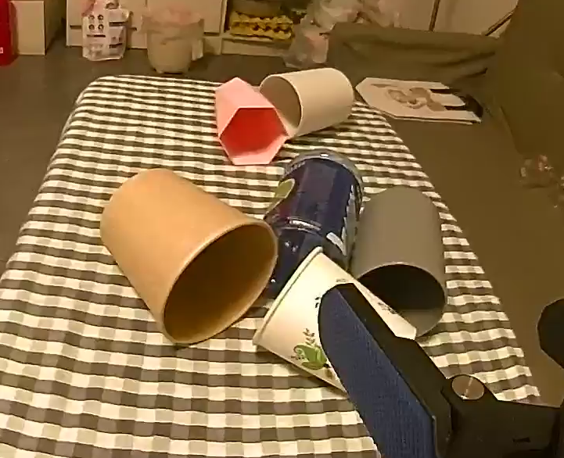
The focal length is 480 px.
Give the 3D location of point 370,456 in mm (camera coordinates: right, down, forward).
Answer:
(61, 134, 264)

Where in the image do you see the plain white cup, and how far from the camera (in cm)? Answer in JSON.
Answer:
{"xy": [312, 100], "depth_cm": 50.9}

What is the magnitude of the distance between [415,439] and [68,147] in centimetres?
43.8

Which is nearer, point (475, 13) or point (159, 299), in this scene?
point (159, 299)

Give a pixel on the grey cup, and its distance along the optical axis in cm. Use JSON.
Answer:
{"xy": [400, 255], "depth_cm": 30.7}

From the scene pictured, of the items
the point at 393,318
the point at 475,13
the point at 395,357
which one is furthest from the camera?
the point at 475,13

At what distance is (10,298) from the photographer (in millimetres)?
280

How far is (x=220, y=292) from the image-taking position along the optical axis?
1.074ft

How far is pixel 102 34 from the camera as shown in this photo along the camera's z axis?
5.837 ft

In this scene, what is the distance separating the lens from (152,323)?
302mm

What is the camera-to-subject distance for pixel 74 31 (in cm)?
184.0

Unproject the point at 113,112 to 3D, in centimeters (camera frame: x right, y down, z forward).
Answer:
(-18.6, -13.0, 50.2)

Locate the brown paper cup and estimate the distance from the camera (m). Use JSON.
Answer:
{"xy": [187, 255], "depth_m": 0.250}

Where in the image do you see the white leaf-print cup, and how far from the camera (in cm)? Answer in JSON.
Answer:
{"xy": [303, 324], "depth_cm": 26.6}

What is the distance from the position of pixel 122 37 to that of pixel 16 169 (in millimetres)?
928

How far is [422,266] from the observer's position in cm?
30.2

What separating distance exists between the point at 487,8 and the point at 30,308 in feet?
5.622

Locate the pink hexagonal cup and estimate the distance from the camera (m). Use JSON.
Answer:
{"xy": [248, 126], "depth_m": 0.471}

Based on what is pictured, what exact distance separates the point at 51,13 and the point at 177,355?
77.94 inches

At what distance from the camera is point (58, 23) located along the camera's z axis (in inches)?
73.07

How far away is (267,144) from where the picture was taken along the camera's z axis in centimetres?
47.8

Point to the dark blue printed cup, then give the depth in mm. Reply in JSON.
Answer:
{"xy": [316, 206], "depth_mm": 331}

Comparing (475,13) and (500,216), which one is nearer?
(500,216)
